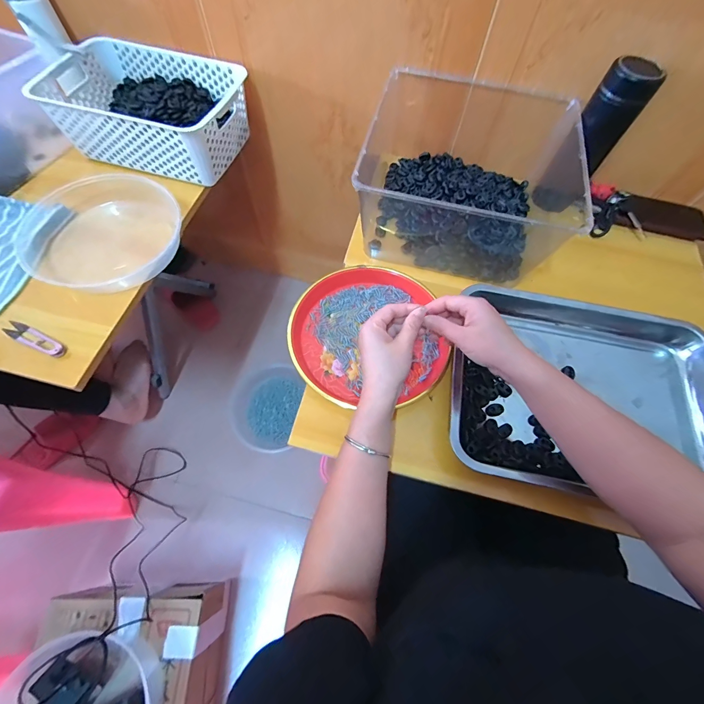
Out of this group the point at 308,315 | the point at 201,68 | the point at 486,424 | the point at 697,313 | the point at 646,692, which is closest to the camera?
the point at 646,692

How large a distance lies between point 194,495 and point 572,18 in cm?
117.5

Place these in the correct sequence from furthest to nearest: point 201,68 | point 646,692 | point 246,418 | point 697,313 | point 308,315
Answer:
point 246,418 > point 201,68 > point 697,313 > point 308,315 > point 646,692

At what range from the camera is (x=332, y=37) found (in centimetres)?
57.7

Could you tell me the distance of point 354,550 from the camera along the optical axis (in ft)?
1.023

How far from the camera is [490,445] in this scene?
43.1cm

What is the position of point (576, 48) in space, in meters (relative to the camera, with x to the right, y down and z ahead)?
(0.346, -0.468, 0.518)

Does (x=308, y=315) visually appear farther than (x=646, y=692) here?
Yes

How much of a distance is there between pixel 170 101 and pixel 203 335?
0.615 metres

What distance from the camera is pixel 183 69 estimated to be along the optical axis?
2.189ft

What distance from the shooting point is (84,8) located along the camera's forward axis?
0.671 metres

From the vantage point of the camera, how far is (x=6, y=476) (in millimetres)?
591

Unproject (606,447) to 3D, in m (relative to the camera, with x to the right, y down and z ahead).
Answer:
(0.248, 0.093, 0.326)

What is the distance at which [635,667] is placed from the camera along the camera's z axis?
0.264m

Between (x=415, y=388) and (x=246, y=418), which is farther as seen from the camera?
(x=246, y=418)

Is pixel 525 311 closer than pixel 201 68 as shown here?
Yes

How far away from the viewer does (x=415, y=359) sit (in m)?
0.477

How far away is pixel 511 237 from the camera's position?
0.553m

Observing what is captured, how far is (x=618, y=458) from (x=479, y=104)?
0.606 metres

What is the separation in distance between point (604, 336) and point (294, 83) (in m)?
0.717

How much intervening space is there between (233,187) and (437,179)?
576 mm

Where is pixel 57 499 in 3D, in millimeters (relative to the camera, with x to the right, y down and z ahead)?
(-563, 282, 641)

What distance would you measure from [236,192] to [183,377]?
21.74 inches
